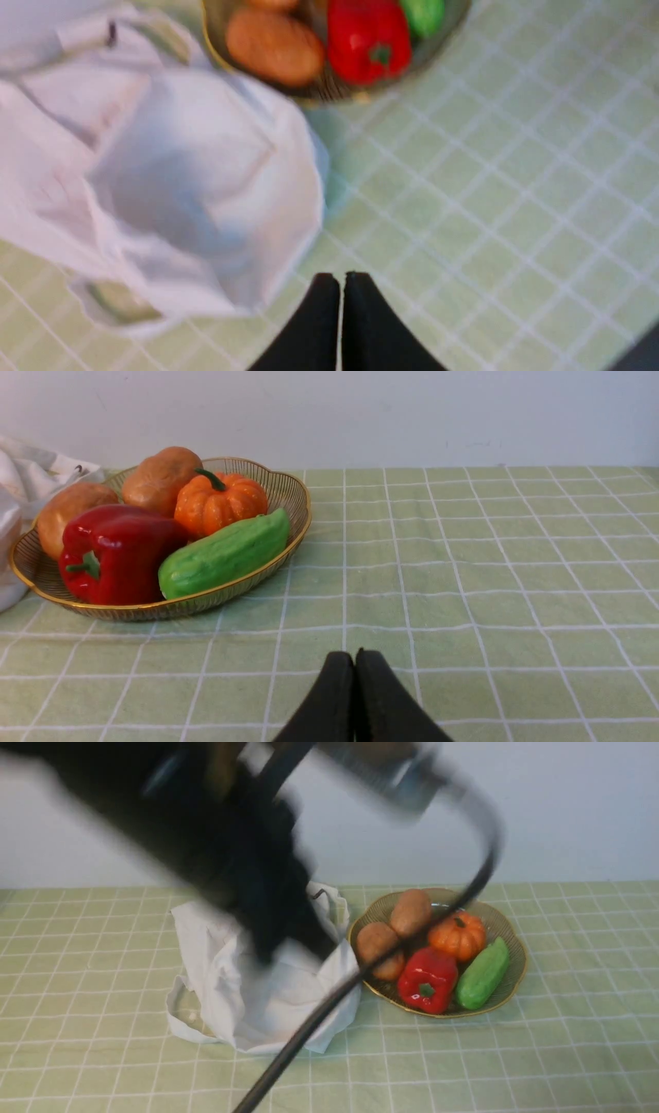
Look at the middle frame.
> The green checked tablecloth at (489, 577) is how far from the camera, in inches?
17.3 in.
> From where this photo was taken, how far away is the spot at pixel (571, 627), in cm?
38.4 cm from the camera.
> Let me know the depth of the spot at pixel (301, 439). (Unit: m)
About 0.604 m.
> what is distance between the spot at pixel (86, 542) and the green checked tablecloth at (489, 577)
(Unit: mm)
Best guess: 344 mm.
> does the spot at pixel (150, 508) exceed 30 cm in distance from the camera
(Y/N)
Y
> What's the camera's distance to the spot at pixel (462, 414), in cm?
I'd say 57.6 cm.
